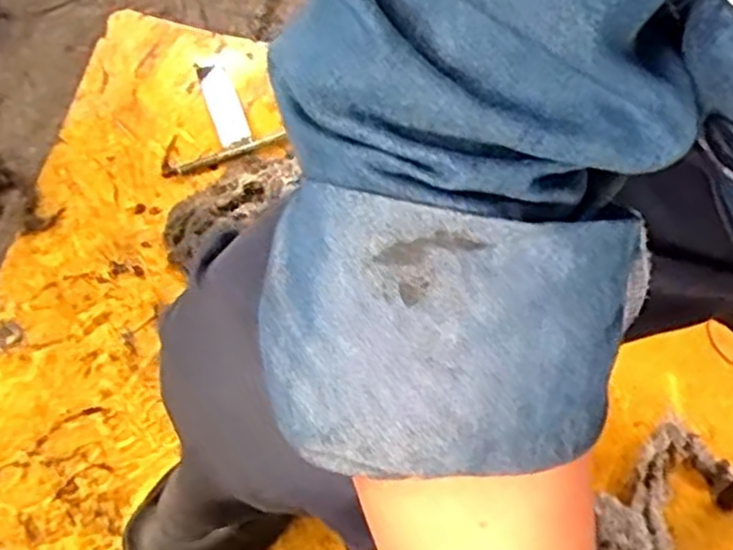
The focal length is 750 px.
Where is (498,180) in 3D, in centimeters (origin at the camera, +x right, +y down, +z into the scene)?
(3.1, -2.2, 18.1)

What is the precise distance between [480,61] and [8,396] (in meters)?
0.651

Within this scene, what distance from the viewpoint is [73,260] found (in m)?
0.752

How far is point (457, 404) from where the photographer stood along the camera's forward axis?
191 mm

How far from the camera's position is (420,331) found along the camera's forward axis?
0.620 feet

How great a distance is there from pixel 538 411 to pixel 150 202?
0.643 meters

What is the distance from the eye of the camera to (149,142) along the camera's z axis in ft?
2.591

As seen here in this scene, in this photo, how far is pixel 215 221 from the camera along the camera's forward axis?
0.747 m

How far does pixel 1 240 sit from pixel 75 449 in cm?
23.3

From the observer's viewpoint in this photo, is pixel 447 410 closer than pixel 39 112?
Yes

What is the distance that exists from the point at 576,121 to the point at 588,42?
0.096 ft

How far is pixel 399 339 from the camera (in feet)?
0.625

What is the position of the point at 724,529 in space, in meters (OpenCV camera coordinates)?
(0.317, 0.226, 0.674)

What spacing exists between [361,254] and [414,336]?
25 millimetres

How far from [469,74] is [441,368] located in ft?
0.235

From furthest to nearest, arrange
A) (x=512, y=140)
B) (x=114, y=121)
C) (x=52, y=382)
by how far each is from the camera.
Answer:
(x=114, y=121) → (x=52, y=382) → (x=512, y=140)

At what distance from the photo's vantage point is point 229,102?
2.637 feet

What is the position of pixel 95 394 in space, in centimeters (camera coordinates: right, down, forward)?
(-25.6, 11.2, 70.0)

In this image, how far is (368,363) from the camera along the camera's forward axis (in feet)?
0.638

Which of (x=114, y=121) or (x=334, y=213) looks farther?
(x=114, y=121)

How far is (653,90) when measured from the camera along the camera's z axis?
17.1 cm

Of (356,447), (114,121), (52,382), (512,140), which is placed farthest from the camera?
(114,121)

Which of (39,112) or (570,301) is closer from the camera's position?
(570,301)
